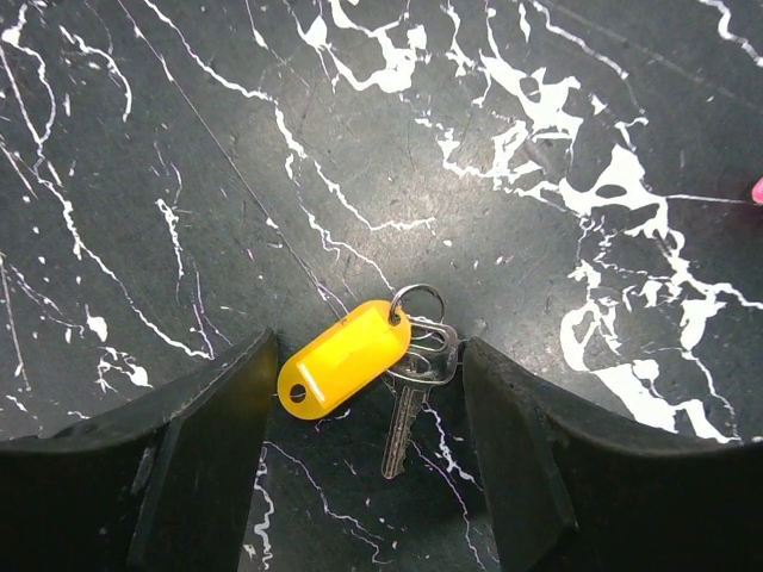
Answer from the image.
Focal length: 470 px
**Question:** Compute the distance from the fingertips to the silver key at <405, 418>. In cm, please. Return JSON.
**Answer:** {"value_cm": 3}

**Question:** Tell me the distance between the camera and the yellow plastic tag at <343, 356>. In cm, please. Return JSON.
**Answer:** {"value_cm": 15}

